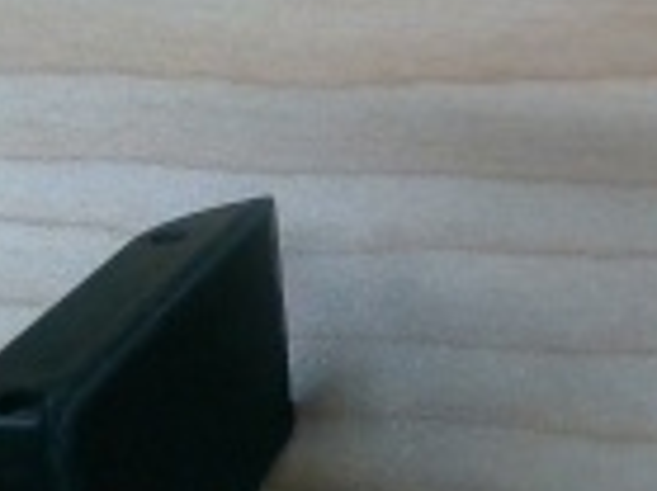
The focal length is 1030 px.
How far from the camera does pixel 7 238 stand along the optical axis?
15.8 centimetres

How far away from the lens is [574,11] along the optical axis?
0.496ft

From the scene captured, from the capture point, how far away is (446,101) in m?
0.150

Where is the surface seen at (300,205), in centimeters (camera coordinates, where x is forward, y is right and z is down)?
(15.0, -0.3, -0.6)

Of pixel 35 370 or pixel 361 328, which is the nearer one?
pixel 35 370

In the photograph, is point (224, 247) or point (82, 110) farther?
point (82, 110)

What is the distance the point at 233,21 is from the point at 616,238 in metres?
0.068

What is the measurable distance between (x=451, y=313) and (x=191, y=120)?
49mm

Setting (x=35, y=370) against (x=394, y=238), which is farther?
(x=394, y=238)

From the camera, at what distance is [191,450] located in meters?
0.089

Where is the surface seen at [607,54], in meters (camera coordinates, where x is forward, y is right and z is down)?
(0.147, 0.041, -0.028)

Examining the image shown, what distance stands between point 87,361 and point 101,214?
3.20 inches

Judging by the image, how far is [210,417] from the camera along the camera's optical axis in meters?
0.092

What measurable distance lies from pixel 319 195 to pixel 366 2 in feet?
0.108

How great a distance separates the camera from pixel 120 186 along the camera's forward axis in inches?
6.19

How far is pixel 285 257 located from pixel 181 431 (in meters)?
0.062

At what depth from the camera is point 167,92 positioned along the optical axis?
0.162 m

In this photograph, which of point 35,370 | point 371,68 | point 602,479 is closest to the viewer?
point 35,370

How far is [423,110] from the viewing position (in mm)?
151

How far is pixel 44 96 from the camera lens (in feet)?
0.545

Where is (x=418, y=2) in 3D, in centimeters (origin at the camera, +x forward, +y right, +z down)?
(15.8, 1.4, -3.7)

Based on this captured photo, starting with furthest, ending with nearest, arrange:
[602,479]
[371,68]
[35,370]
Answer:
1. [371,68]
2. [602,479]
3. [35,370]

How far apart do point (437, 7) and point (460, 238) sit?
1.52 inches
